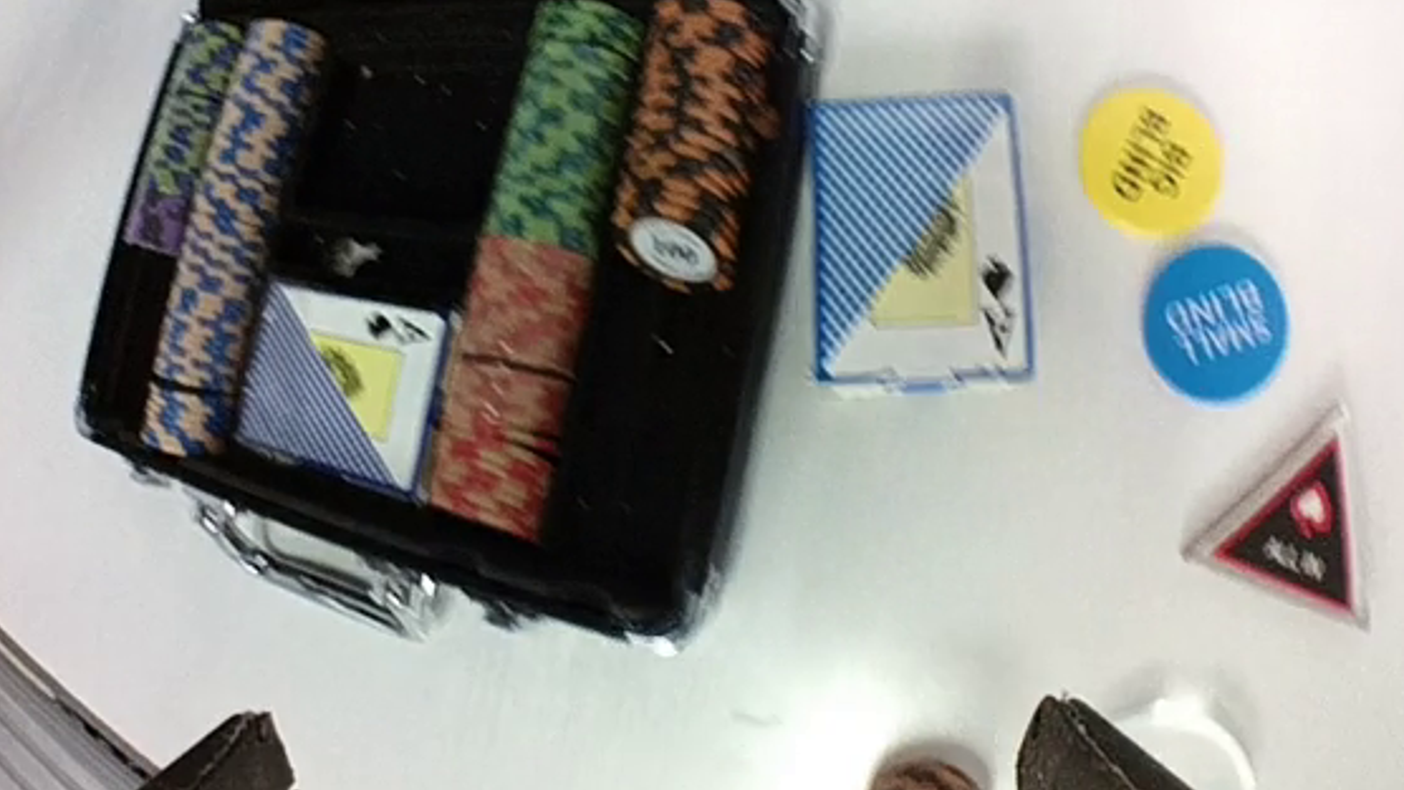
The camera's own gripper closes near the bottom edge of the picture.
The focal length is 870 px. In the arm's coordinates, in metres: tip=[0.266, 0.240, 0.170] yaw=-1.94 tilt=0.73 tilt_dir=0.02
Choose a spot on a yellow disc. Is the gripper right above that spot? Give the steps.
Yellow disc: pixel (1155, 155)
Where the gripper would land: (834, 604)
Error right in the picture: about 0.115 m
Error up in the picture: about 0.133 m
Picture right, in the arm's axes = (cos(yaw), sin(yaw)) = (cos(-1.94), sin(-1.94)) = (-0.361, -0.933)
Picture up, in the arm's axes = (-sin(yaw), cos(yaw)) = (0.933, -0.361)
Move = error right * picture right + error up * picture up = 0.115 * (-0.361, -0.933) + 0.133 * (0.933, -0.361) = (0.083, -0.155) m
New position = tip + move = (0.266, 0.240) + (0.083, -0.155) = (0.349, 0.085) m
Length of the move = sqrt(0.083^2 + (-0.155)^2) = 0.176 m
Lined up (within 0.02 m)? 0.176 >= 0.02, so no
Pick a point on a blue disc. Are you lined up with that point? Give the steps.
Blue disc: pixel (1215, 306)
Where the gripper would land: (834, 604)
Error right in the picture: about 0.126 m
Error up in the picture: about 0.083 m
Picture right, in the arm's axes = (cos(yaw), sin(yaw)) = (cos(-1.94), sin(-1.94)) = (-0.361, -0.933)
Picture up, in the arm's axes = (-sin(yaw), cos(yaw)) = (0.933, -0.361)
Move = error right * picture right + error up * picture up = 0.126 * (-0.361, -0.933) + 0.083 * (0.933, -0.361) = (0.032, -0.148) m
New position = tip + move = (0.266, 0.240) + (0.032, -0.148) = (0.298, 0.092) m
Length of the move = sqrt(0.032^2 + (-0.148)^2) = 0.151 m
Lined up (within 0.02 m)? 0.151 >= 0.02, so no
